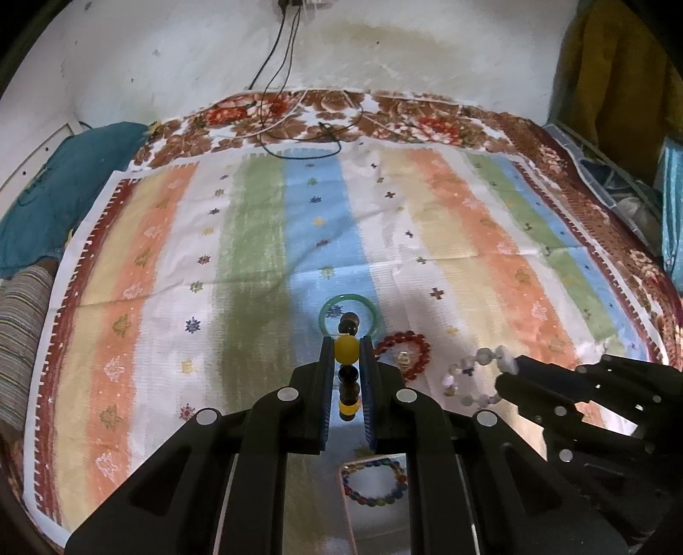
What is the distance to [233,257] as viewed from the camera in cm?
37.0

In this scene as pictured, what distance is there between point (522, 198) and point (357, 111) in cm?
55.2

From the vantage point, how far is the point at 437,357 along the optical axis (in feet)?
0.973

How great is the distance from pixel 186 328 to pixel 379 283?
26.8 centimetres

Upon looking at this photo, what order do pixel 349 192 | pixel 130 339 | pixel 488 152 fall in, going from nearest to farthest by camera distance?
1. pixel 130 339
2. pixel 349 192
3. pixel 488 152

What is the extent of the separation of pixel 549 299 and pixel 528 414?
375mm

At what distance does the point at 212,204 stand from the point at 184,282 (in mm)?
185

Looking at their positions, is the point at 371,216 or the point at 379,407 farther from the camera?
the point at 371,216

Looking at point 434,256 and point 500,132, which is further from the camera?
point 500,132

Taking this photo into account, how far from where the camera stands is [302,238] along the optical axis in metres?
0.403

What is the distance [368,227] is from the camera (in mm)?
421

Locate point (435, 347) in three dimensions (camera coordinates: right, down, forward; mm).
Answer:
(110, 81, 304)

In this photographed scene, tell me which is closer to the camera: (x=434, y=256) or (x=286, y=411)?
(x=286, y=411)

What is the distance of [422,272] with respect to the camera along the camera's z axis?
37.2 centimetres

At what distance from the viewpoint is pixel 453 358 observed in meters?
0.296

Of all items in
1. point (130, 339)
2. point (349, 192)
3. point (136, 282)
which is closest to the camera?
point (130, 339)

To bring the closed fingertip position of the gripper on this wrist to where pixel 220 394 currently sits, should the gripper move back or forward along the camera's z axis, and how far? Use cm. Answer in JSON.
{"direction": "forward", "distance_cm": 11.7}

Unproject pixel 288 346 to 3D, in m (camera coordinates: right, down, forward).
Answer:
(-0.067, 0.076, 0.297)

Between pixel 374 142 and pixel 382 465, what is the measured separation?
68.5 cm

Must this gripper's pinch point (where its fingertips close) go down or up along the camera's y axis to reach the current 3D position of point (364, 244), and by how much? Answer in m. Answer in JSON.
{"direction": "up", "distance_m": 0.091}

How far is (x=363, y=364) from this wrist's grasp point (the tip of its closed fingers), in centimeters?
3.1

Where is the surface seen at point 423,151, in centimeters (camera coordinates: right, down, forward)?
(20.9, -35.3, 63.0)

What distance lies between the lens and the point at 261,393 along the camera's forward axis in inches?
10.07

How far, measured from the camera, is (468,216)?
0.474 metres

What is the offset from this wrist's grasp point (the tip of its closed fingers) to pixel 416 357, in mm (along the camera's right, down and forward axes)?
(84, 55, 165)

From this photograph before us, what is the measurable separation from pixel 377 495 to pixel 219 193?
1.813ft

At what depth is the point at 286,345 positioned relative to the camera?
29.7 centimetres
